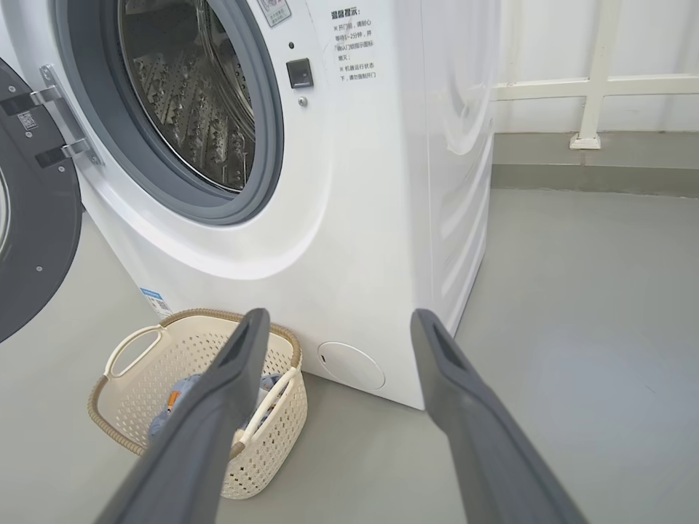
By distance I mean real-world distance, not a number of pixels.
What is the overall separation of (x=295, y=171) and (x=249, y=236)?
131 mm

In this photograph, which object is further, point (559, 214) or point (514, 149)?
point (514, 149)

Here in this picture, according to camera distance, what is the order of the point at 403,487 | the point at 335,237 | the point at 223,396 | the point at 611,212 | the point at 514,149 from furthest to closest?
1. the point at 514,149
2. the point at 611,212
3. the point at 403,487
4. the point at 335,237
5. the point at 223,396

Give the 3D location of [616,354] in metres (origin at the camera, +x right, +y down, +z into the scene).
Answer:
(0.383, 0.132, 0.535)

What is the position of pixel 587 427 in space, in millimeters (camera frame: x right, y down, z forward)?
(293, 204, 455)

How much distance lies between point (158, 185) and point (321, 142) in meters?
0.279

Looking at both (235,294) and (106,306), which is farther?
(106,306)

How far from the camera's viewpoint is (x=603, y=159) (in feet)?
2.866

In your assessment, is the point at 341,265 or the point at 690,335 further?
the point at 690,335

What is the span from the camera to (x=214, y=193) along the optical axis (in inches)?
19.08

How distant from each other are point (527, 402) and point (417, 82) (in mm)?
434

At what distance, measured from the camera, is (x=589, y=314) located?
602 mm

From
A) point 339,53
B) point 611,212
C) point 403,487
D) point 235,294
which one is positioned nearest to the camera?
point 339,53

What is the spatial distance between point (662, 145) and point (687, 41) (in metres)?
0.228

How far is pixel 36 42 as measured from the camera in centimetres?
39.3

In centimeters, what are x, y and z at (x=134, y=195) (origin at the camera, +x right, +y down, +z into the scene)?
(-31.1, -9.7, 50.5)

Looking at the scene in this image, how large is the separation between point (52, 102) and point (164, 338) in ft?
1.168

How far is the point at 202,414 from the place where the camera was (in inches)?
2.45

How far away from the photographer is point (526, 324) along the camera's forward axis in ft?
1.986

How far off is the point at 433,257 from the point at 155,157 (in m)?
0.404

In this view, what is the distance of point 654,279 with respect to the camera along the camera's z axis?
64.1 centimetres

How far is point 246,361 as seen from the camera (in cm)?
7.5

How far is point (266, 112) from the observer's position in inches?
12.71
